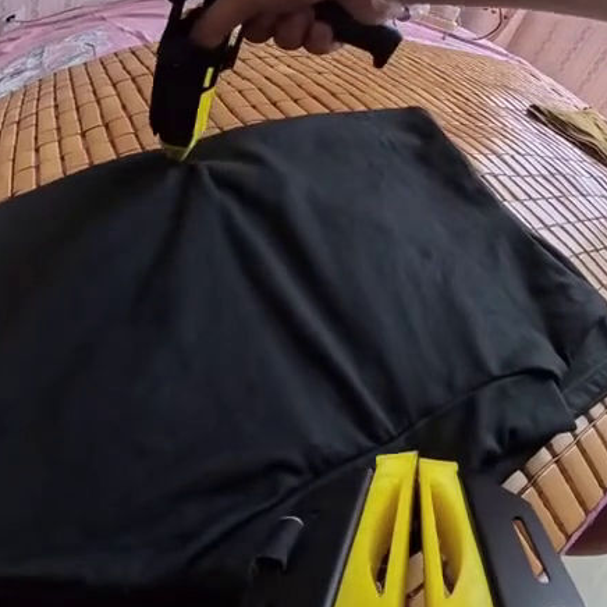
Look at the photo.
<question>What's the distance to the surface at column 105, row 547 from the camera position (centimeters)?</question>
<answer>13.6 cm.</answer>
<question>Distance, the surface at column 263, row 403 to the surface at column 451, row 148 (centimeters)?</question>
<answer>32.2 cm.</answer>
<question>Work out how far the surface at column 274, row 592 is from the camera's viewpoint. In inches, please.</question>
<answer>2.6 in.</answer>
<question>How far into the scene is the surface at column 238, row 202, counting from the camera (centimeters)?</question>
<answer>28.7 cm.</answer>
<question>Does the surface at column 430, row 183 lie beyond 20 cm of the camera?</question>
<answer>Yes.</answer>
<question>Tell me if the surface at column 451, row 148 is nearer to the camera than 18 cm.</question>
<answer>No.</answer>
